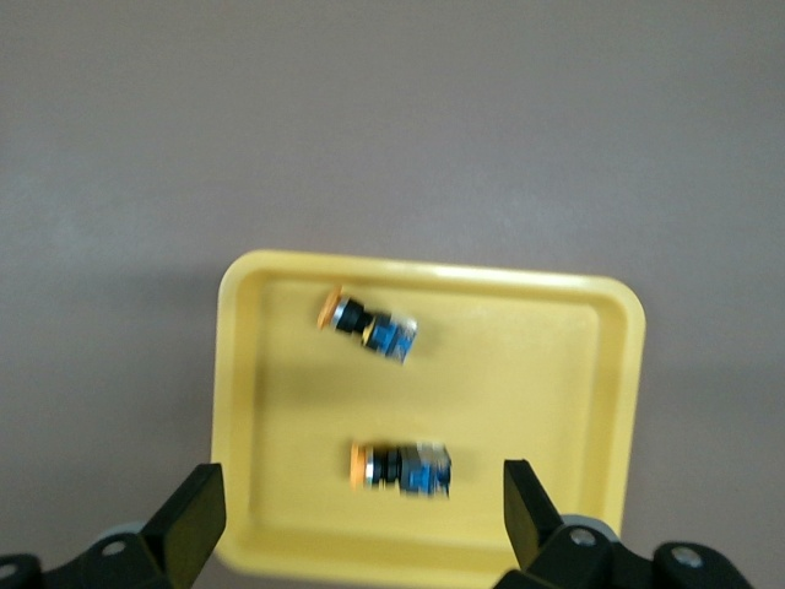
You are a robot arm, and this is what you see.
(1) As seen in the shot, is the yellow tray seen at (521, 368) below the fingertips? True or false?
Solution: false
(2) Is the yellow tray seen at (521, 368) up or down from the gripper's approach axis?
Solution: down
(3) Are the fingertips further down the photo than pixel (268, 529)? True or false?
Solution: false
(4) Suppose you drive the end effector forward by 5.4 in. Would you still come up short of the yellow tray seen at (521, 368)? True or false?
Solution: true
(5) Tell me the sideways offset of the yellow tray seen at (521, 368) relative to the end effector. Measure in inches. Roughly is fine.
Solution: right 5 in
